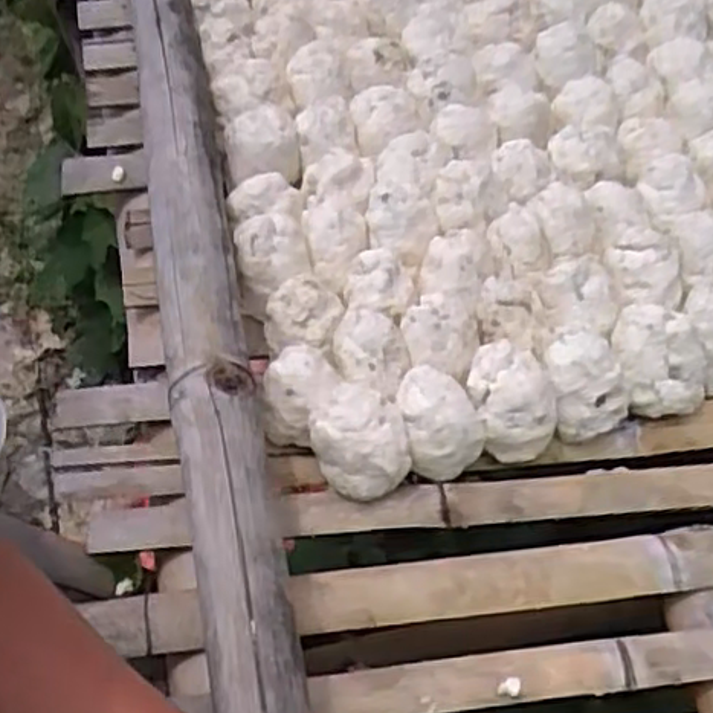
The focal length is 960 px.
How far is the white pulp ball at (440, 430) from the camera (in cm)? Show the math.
Endpoints: (426, 364), (454, 479)
Actual size ≈ 8.7 cm
Size in the image = √((454 - 426)² + (479 - 364)²) = 118 px
Depth = focal length · actual size / size in the image = 960 · 8.7 / 118 = 70.8 cm
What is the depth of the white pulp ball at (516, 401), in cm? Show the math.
Endpoints: (496, 341), (531, 461)
Actual size ≈ 9.3 cm
Size in the image = √((531 - 496)² + (461 - 341)²) = 125 px
Depth = focal length · actual size / size in the image = 960 · 9.3 / 125 = 71.4 cm
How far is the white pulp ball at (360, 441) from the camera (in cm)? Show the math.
Endpoints: (359, 383), (359, 502)
Actual size ≈ 8.6 cm
Size in the image = 502 - 383 = 119 px
Depth = focal length · actual size / size in the image = 960 · 8.6 / 119 = 69.4 cm
